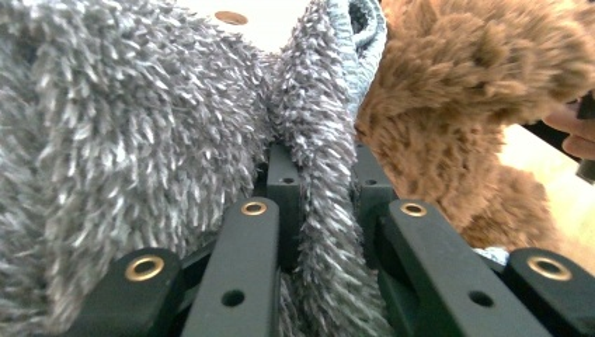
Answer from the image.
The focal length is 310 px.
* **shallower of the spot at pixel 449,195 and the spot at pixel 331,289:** spot at pixel 331,289
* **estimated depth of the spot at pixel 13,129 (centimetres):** 7.1
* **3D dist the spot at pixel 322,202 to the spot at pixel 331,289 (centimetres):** 2.3
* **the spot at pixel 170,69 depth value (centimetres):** 8.6
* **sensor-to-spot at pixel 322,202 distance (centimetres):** 8.5
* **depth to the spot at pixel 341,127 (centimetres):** 9.5
